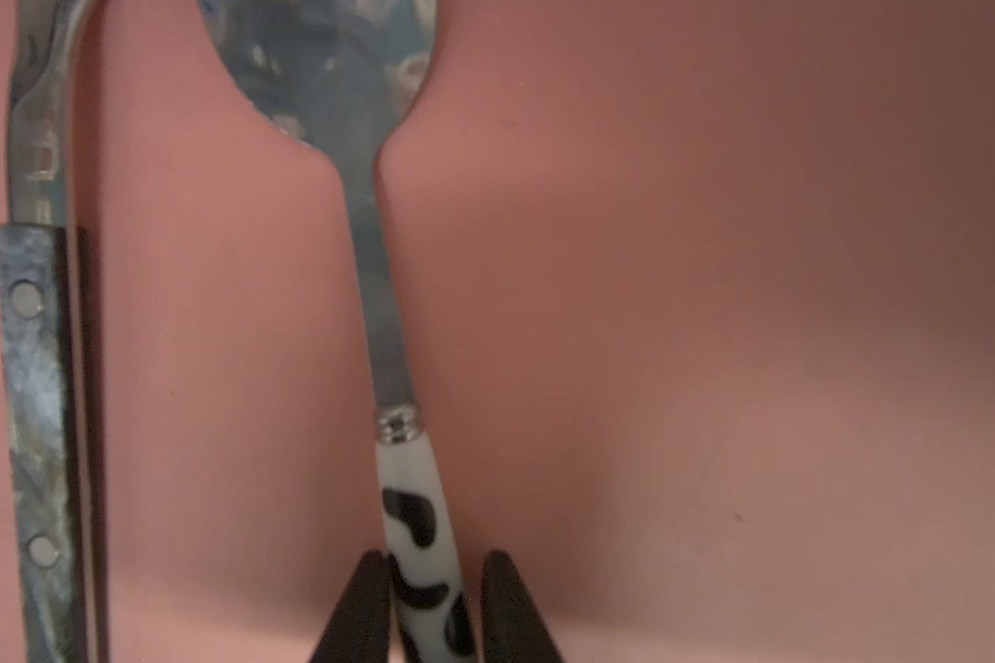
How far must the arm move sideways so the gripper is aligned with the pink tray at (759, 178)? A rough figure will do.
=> right: 2 inches
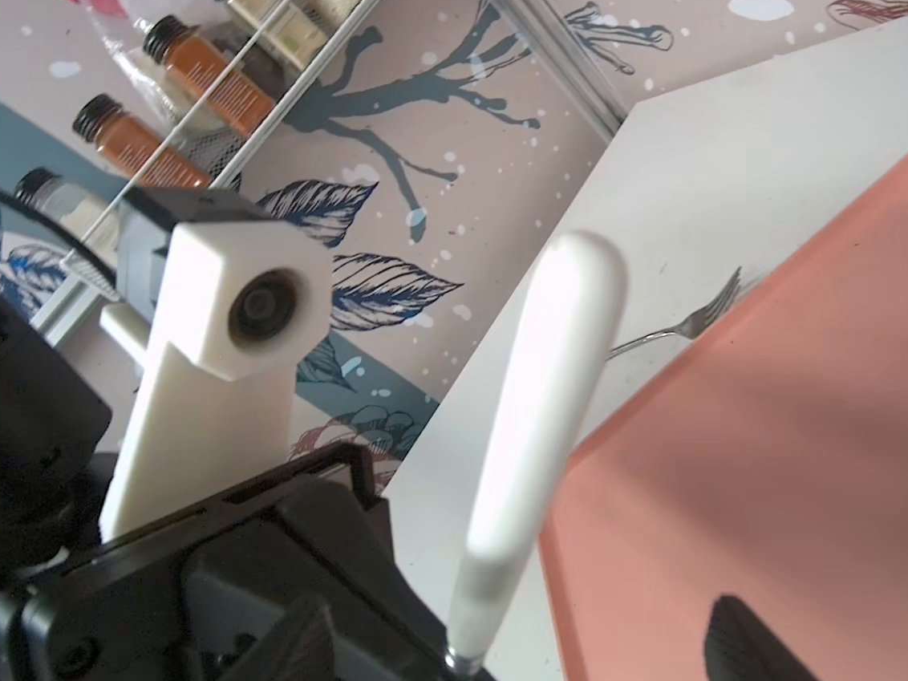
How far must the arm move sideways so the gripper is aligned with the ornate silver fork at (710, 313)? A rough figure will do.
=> right: 6 inches
